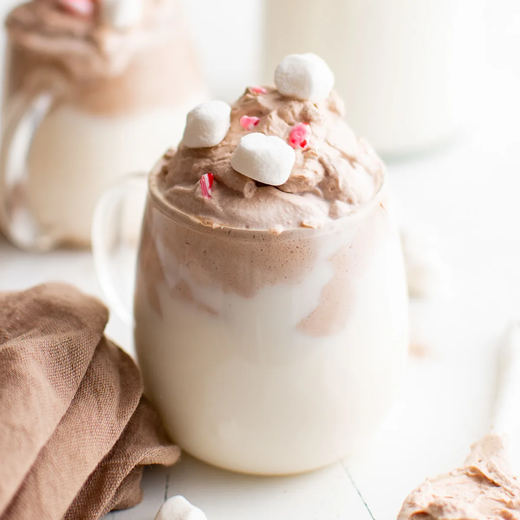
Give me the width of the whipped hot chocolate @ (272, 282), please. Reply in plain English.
The breadth of the whipped hot chocolate @ (272, 282) is about 3.0 inches.
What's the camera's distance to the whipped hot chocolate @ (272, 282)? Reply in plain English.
The camera sees the whipped hot chocolate @ (272, 282) at a depth of 11.9 inches.
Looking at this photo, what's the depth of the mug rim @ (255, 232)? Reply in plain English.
The camera sees the mug rim @ (255, 232) at a depth of 11.7 inches.
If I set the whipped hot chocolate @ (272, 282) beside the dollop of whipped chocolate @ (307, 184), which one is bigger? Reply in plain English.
Looking at the whipped hot chocolate @ (272, 282) and the dollop of whipped chocolate @ (307, 184), the one that is larger in reality is the whipped hot chocolate.
